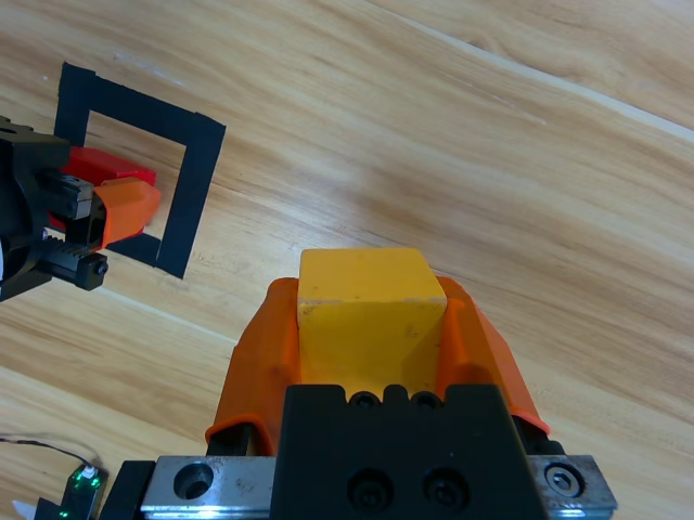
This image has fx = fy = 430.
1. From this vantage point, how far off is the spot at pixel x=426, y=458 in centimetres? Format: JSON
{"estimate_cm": 6.9}
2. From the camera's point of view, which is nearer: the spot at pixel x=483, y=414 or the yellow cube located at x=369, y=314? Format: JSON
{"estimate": "spot at pixel x=483, y=414"}
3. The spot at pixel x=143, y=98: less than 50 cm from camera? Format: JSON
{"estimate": true}
